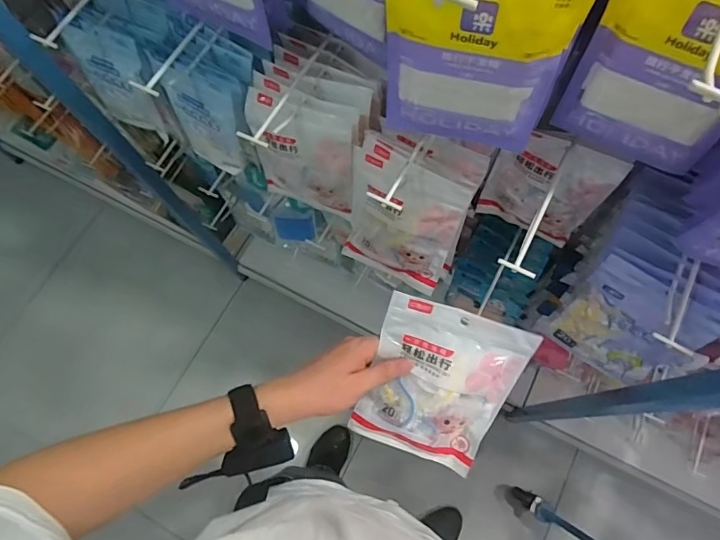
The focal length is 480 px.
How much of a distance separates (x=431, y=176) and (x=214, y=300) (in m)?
1.301

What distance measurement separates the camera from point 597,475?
1.440 metres

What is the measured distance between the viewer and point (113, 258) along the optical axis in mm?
1820

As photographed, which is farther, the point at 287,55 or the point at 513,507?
the point at 513,507

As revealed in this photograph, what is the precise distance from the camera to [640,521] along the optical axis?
1403 millimetres

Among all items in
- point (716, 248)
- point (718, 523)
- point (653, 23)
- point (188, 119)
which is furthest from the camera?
point (718, 523)

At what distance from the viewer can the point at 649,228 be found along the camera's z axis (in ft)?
1.767

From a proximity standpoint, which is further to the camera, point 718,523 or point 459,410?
point 718,523

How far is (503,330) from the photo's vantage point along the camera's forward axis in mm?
484

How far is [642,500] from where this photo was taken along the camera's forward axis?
55.27 inches

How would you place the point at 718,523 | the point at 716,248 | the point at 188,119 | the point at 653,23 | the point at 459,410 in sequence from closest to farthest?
the point at 653,23
the point at 716,248
the point at 459,410
the point at 188,119
the point at 718,523

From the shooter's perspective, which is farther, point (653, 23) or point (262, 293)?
point (262, 293)

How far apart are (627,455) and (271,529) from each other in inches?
53.03

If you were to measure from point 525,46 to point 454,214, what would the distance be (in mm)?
267

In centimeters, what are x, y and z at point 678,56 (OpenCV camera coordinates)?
(25.7, -17.2, 36.6)

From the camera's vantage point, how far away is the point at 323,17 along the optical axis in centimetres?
54.0

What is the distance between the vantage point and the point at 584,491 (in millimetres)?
1457

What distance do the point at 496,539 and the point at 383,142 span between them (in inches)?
54.54

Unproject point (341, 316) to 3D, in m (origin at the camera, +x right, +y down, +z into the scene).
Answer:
(-0.060, 0.156, 1.612)

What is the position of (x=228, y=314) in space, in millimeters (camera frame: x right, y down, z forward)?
(-452, 156, 1694)

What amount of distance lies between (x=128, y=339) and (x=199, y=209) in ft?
2.223

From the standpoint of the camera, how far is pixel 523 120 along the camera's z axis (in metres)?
0.455

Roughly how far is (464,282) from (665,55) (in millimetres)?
555
